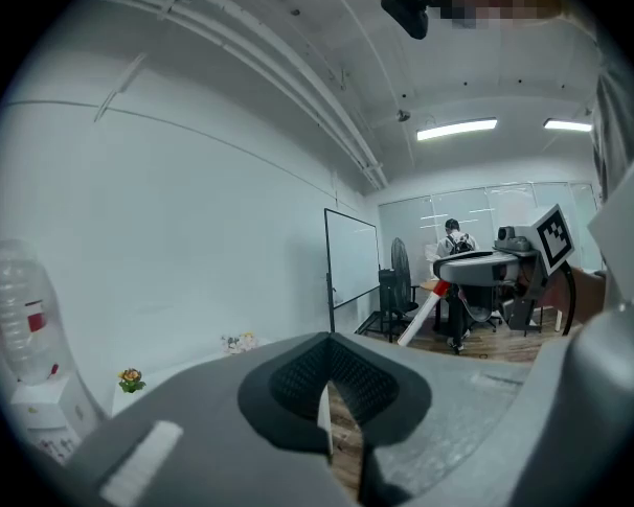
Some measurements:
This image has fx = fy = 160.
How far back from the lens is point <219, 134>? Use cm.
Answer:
approx. 87.0 cm
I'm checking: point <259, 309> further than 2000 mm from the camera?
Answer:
no
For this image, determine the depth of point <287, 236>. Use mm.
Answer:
approx. 1361 mm
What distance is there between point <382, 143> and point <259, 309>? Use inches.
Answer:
approx. 140.2 in
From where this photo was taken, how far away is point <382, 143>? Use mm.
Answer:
approx. 2689 mm
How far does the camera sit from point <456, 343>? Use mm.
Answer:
approx. 1327 mm
